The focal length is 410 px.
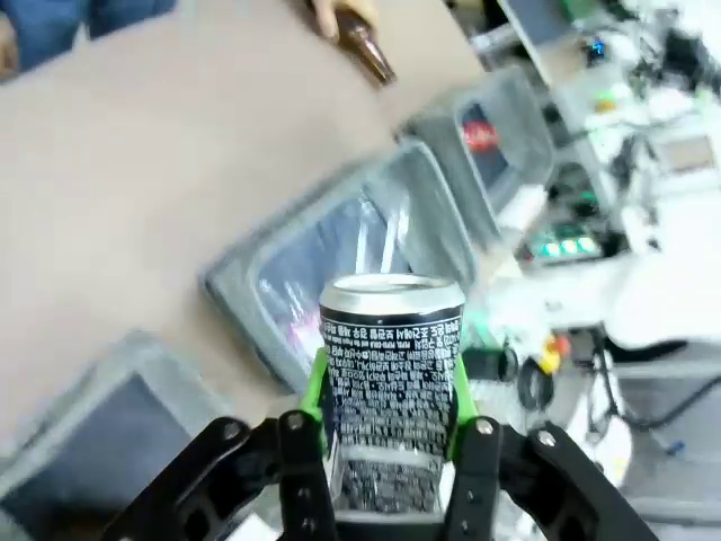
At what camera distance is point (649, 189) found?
5.136ft

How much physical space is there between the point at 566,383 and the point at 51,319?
3.844ft

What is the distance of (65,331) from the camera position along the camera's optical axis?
12.31 inches

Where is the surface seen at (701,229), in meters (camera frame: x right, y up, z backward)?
(1.450, 0.201, -1.301)

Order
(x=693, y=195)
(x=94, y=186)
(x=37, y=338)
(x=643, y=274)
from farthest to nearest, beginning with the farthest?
(x=693, y=195)
(x=643, y=274)
(x=94, y=186)
(x=37, y=338)

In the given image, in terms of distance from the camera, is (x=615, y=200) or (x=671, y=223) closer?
(x=671, y=223)

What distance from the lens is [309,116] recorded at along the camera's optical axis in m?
0.498

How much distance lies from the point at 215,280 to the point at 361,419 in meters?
0.283

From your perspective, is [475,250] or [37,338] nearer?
[37,338]

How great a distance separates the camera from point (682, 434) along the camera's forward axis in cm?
192.2

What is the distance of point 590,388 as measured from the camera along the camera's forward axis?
100.5 centimetres

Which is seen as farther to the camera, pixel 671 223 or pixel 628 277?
pixel 671 223

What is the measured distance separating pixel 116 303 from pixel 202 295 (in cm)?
9.1

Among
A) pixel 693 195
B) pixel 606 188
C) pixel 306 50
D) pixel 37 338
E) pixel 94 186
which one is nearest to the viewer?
pixel 37 338

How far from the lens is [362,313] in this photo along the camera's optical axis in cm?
12.1

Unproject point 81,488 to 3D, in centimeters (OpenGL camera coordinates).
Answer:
(-26.9, -20.4, -29.1)

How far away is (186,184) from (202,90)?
0.384 feet

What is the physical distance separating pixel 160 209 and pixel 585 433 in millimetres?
1159

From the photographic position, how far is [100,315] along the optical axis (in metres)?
0.336

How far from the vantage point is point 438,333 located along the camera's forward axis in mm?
121

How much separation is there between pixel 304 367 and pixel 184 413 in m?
0.135

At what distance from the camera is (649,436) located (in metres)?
2.131

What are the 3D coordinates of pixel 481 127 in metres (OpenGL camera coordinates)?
(0.206, 0.253, -0.646)
